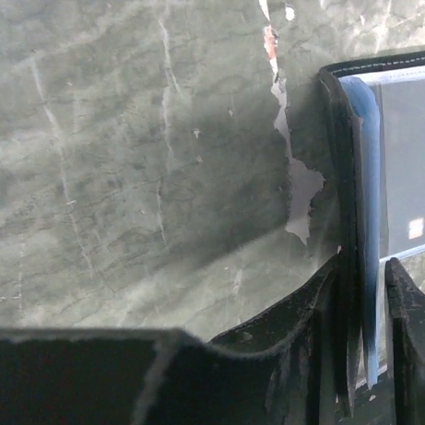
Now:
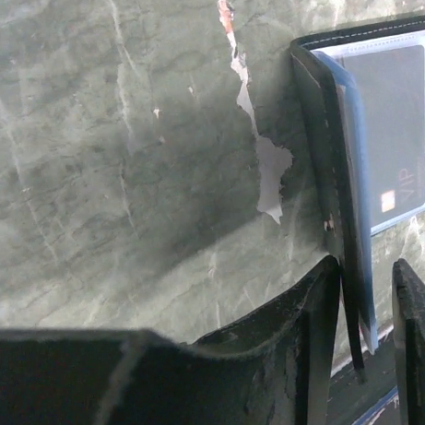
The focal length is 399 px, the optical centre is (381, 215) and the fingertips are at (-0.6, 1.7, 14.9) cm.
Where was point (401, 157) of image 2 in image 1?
out of view
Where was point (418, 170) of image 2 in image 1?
out of view
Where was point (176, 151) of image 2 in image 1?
[212, 171]
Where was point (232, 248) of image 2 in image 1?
[258, 266]
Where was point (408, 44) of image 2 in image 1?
out of view
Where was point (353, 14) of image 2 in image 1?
[395, 42]
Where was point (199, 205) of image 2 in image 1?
[229, 223]
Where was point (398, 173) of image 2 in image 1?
out of view
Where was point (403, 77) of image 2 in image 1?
out of view
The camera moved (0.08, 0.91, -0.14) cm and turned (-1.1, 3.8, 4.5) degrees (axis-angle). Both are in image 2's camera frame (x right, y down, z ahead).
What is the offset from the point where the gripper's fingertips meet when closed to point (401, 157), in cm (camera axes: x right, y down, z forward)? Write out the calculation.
Same point in image 1: out of view, so can't triangulate
Depth by eye ≈ 20.6 cm
Right of the camera = (x − centre x) × depth ÷ focal length = (401 − 381) × 20.6 ÷ 399 = 1.0 cm
Down from the camera = (y − centre y) × depth ÷ focal length = (157 − 215) × 20.6 ÷ 399 = -3.0 cm
Offset = (right, down, depth) − fingertips = (1.0, -3.0, 20.6) − (-0.6, 1.7, 14.9) = (1.6, -4.7, 5.7) cm
If I closed now, would that point be between the fingertips? no
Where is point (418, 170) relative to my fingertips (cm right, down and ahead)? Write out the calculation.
Same point in image 1: out of view, so can't triangulate
Depth by eye ≈ 21.6 cm
Right of the camera = (x − centre x) × depth ÷ focal length = (418 − 381) × 21.6 ÷ 399 = 2.0 cm
Down from the camera = (y − centre y) × depth ÷ focal length = (170 − 215) × 21.6 ÷ 399 = -2.4 cm
Offset = (right, down, depth) − fingertips = (2.0, -2.4, 21.6) − (-0.6, 1.7, 14.9) = (2.6, -4.1, 6.7) cm
If I closed now, would that point be between the fingertips? no
